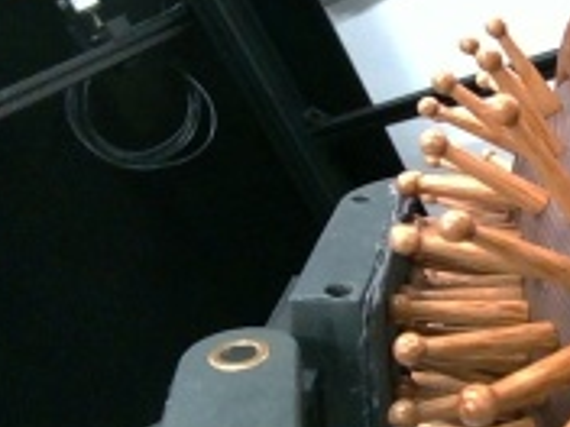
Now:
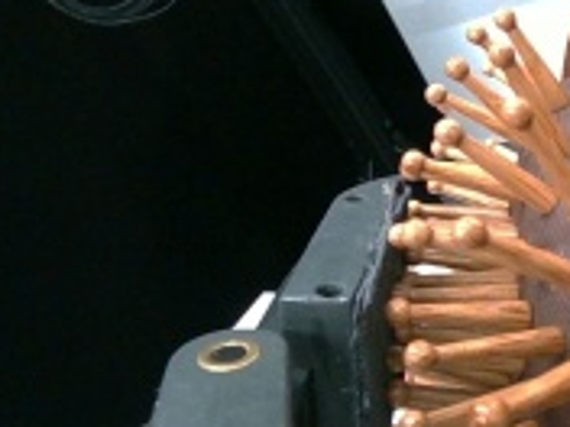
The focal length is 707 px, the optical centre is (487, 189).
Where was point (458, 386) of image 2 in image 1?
moved
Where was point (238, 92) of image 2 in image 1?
[253, 233]
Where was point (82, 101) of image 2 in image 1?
[106, 241]
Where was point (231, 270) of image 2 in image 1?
hidden
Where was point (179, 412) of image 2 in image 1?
on the gripper
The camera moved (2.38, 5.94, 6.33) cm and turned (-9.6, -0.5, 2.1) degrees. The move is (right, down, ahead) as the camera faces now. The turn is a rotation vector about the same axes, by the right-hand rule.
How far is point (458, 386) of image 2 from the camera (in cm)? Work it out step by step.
Match in image 1: it moved, so can't triangulate
Depth ≈ 8.7 cm
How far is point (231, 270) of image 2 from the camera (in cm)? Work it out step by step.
Match in image 1: hidden, so can't triangulate
Depth ≈ 143.1 cm
